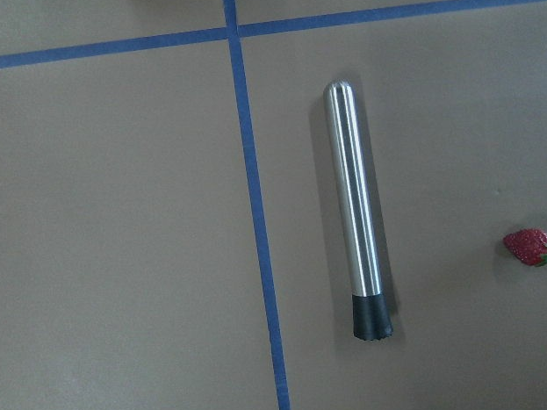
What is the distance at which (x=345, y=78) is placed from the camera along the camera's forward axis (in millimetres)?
339

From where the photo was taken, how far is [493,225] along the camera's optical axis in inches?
13.70

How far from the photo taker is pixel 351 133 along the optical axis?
325 mm

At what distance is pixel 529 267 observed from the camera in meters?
0.350

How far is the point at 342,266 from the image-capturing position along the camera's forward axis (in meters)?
0.346

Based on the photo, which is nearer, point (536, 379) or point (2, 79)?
point (2, 79)

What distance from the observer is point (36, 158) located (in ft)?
1.096

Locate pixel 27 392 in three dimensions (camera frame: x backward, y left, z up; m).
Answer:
(-0.342, 0.207, -0.159)

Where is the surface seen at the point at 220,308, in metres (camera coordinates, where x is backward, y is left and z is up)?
(-0.344, 0.044, -0.087)

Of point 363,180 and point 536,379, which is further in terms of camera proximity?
point 536,379

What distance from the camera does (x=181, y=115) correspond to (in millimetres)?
336

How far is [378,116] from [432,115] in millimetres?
45

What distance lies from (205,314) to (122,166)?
14.1 centimetres

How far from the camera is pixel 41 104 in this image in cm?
33.2

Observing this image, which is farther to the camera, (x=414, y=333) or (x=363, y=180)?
(x=414, y=333)

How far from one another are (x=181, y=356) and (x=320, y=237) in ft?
0.506

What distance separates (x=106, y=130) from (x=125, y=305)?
14.6 centimetres

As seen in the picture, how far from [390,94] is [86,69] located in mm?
250

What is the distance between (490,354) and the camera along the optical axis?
0.353m

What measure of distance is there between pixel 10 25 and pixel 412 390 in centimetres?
45.2

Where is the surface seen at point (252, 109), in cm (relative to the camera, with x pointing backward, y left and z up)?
(-33.8, 1.7, 7.9)
